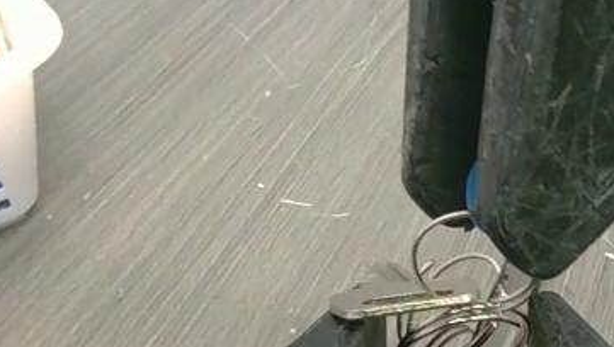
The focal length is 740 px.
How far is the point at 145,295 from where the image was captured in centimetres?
36.8

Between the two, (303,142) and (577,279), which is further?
(303,142)

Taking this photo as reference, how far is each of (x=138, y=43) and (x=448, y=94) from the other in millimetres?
461

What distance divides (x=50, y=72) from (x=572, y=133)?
18.96 inches

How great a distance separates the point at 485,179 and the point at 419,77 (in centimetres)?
2.7

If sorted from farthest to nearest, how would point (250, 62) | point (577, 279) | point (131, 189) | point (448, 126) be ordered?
1. point (250, 62)
2. point (131, 189)
3. point (577, 279)
4. point (448, 126)

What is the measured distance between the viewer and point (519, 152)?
0.080 m

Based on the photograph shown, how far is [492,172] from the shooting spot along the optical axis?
0.083 metres

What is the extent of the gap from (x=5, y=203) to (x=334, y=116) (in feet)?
0.597

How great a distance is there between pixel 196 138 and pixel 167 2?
16.9 cm

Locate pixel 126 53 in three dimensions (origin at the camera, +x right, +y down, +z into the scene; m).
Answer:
(-0.116, -0.079, 0.532)

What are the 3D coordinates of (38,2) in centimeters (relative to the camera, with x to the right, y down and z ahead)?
(-11.7, -7.6, 36.8)

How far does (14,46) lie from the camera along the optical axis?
369 millimetres

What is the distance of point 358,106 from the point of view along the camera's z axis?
46.9cm

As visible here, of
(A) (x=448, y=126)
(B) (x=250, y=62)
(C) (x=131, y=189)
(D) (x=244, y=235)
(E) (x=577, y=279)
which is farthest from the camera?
(B) (x=250, y=62)

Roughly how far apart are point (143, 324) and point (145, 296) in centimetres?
1.6

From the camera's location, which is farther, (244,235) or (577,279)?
(244,235)

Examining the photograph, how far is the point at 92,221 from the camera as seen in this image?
1.344 ft

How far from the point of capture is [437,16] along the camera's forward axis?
0.105 m

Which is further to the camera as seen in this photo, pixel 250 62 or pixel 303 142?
pixel 250 62

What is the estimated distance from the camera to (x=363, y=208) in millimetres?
399

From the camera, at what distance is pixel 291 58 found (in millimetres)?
516

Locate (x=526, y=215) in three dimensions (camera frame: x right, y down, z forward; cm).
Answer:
(2.5, 0.5, 8.2)
